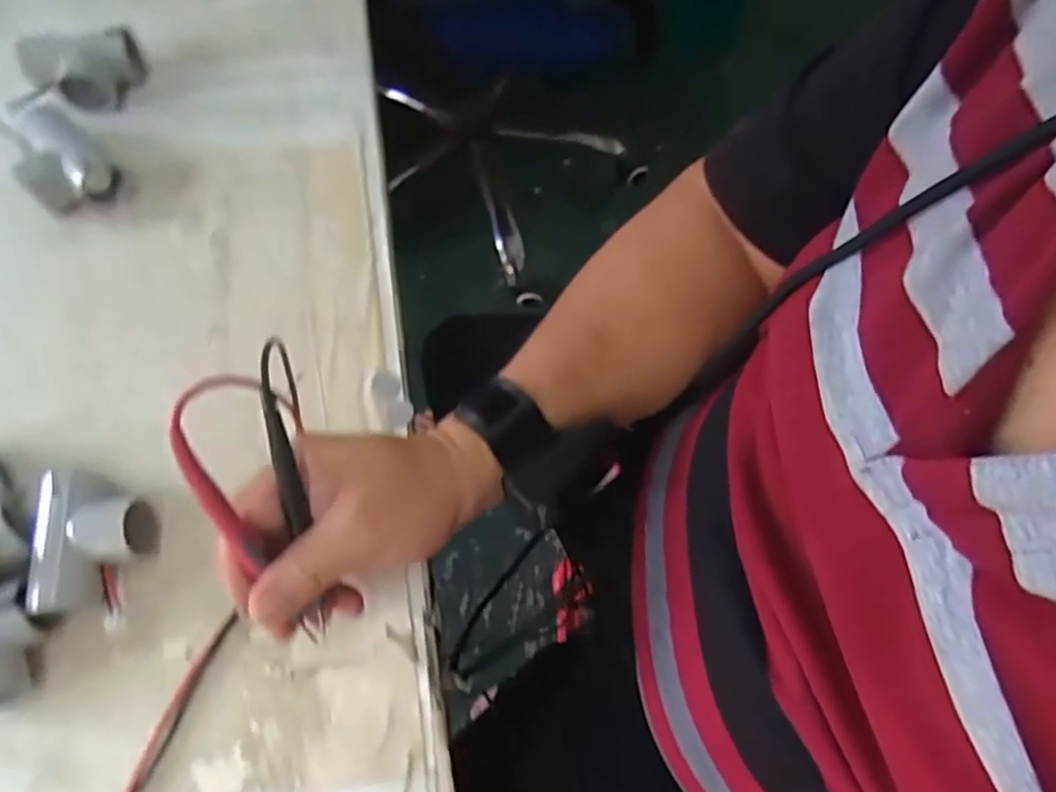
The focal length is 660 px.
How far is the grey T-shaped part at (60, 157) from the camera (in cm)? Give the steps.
Opposite edges: (12, 110), (107, 203)
Physical size ≈ 9.1 cm
Apparent size = √((107 - 12)² + (203 - 110)²) = 133 px
Distance = focal length × physical size / apparent size = 660 × 9.1 / 133 = 45.2 cm
